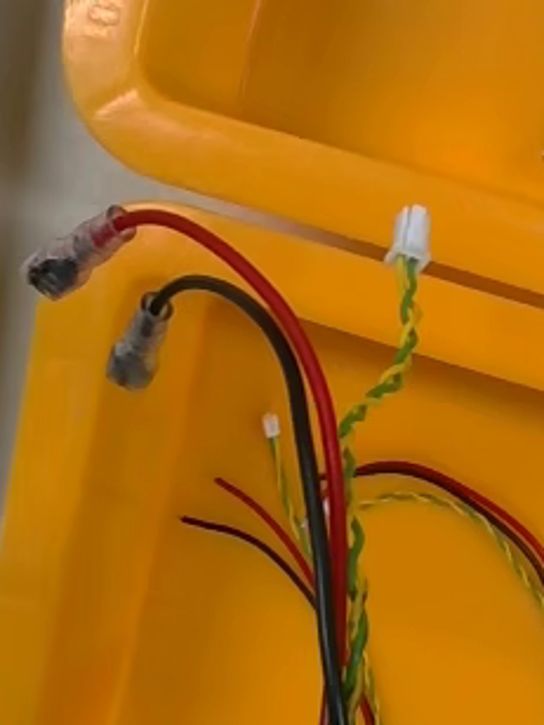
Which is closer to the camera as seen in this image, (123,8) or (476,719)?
(123,8)

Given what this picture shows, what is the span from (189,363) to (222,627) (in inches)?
3.05

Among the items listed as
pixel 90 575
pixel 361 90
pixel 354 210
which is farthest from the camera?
pixel 361 90

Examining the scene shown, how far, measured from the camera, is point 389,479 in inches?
9.91

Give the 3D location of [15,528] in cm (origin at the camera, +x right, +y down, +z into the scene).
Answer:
(-5.7, 3.7, 20.5)

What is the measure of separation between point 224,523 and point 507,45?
14.3 cm

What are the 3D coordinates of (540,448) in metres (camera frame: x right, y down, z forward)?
(0.071, 0.023, 0.244)

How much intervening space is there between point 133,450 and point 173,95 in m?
0.09

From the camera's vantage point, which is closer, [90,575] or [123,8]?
[123,8]

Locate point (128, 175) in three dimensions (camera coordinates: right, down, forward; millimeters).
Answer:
(-38, -49, 262)

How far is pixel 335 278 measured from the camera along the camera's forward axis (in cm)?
18.6

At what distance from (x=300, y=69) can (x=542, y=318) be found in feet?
0.34

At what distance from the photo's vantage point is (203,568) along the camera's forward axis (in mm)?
265

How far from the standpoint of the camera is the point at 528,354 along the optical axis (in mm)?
181

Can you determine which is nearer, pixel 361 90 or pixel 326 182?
pixel 326 182

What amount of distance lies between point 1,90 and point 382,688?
0.20 m

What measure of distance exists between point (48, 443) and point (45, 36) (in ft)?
0.39

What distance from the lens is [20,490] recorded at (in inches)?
8.04

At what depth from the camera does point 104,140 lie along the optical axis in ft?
0.63

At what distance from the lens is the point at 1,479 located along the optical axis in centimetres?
27.9

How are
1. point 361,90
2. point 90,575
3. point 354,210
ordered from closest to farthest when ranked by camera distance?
point 354,210, point 90,575, point 361,90

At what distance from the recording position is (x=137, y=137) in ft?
0.62

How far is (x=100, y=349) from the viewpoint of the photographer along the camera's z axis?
0.20 metres
